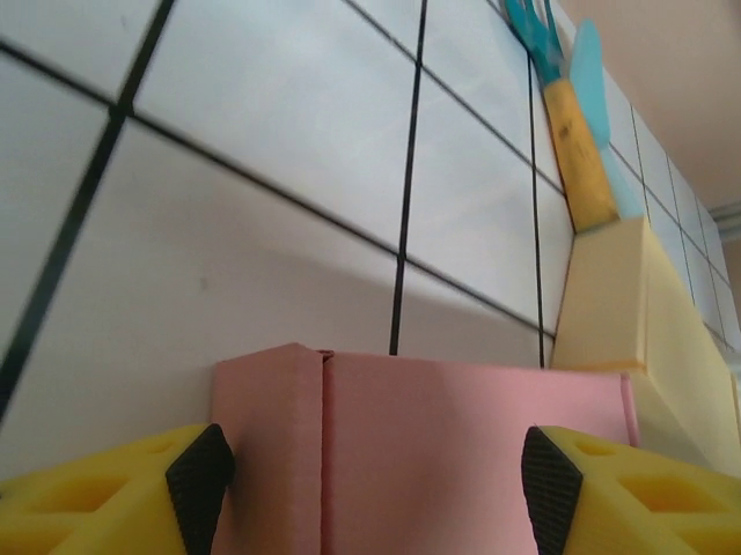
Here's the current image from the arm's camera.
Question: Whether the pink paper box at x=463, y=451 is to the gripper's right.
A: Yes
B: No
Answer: A

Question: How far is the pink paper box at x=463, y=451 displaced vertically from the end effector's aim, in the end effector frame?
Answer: down by 0.013 m

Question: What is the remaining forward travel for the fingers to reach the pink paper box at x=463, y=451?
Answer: 0.011 m

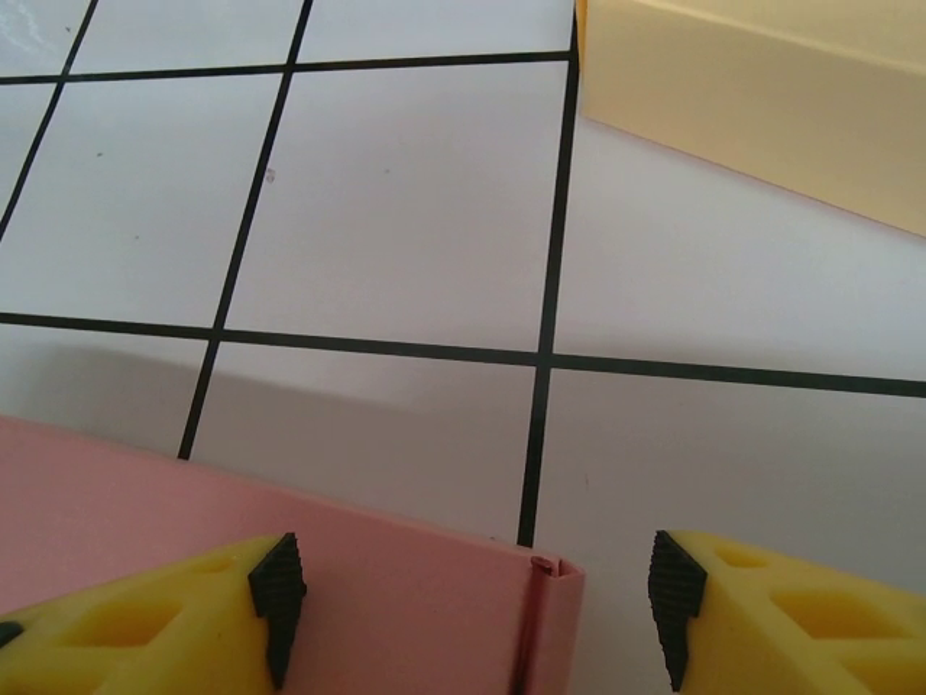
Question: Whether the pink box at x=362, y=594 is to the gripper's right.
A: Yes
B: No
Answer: B

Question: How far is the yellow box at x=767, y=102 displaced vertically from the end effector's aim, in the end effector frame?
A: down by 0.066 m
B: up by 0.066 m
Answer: B

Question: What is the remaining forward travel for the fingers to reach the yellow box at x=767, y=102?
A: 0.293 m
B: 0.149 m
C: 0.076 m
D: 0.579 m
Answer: C

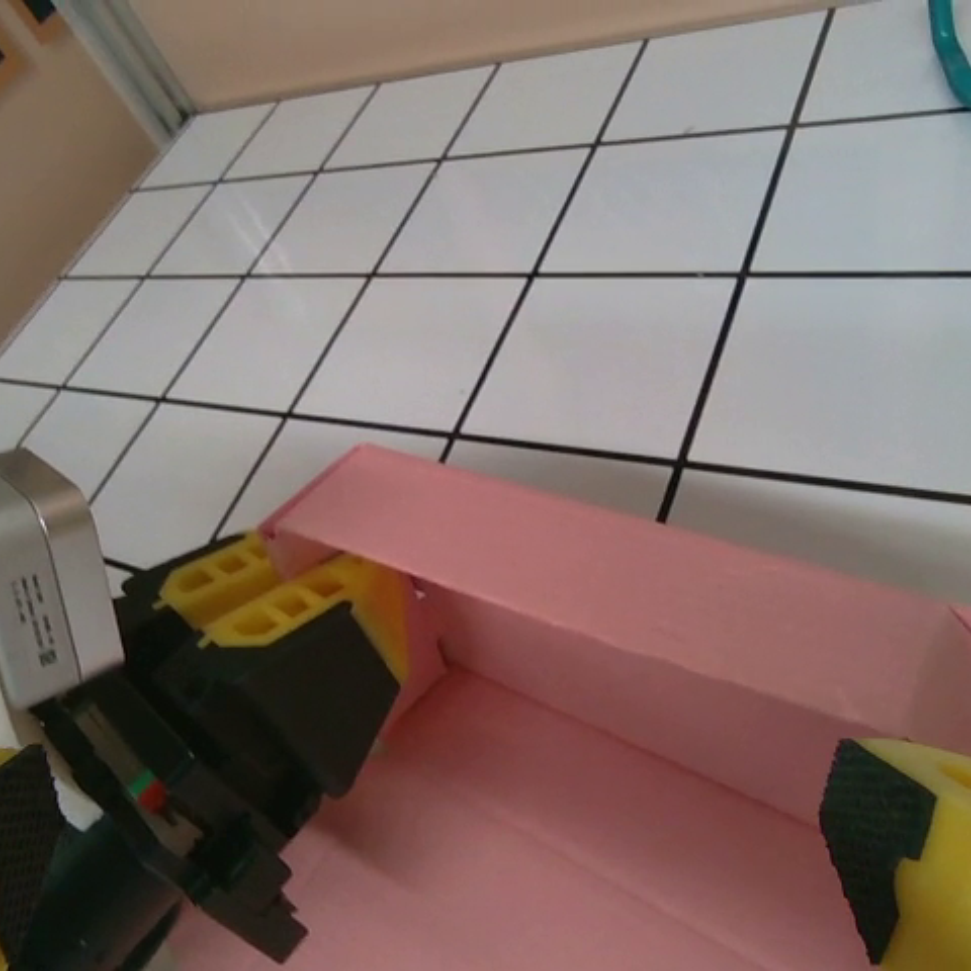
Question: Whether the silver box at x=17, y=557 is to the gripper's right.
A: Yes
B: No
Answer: B

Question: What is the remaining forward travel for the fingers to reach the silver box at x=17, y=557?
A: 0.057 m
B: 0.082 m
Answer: A

